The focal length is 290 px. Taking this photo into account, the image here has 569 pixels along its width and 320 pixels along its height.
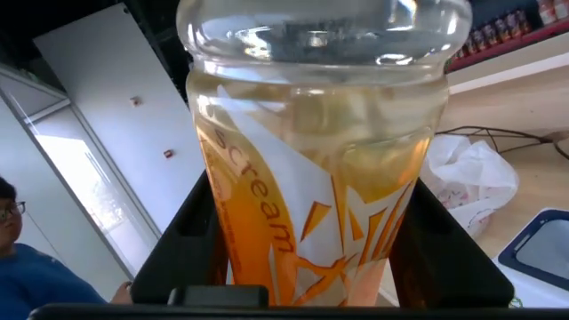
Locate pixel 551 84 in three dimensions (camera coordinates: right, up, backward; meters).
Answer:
(0.506, 0.138, -0.547)

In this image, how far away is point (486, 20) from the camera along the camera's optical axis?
6.255 ft

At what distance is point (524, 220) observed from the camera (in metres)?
0.415

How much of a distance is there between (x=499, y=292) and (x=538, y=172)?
57.1 centimetres

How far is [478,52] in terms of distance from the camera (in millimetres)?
1974

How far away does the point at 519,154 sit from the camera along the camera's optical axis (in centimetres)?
56.4

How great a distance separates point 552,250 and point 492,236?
134 millimetres

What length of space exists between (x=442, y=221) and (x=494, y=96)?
2.406ft

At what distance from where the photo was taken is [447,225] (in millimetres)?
83

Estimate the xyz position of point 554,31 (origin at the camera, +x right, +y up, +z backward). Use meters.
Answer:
(1.507, 0.702, -1.616)

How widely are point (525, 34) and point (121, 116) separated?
377.3cm

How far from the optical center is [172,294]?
6.2 centimetres

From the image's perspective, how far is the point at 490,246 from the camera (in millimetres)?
409

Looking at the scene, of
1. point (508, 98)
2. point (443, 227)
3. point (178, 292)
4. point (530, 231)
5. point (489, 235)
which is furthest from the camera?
point (508, 98)

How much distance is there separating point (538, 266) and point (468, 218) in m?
0.153

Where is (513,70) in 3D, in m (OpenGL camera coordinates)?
(0.392, 0.149, -0.493)

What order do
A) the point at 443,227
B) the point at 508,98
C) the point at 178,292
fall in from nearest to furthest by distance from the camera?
the point at 178,292 → the point at 443,227 → the point at 508,98

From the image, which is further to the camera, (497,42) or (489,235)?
(497,42)

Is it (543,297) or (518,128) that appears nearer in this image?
(543,297)

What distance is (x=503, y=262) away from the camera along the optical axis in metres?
0.314

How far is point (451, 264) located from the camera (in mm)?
70

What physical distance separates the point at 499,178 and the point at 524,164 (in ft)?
0.541

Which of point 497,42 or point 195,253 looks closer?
point 195,253
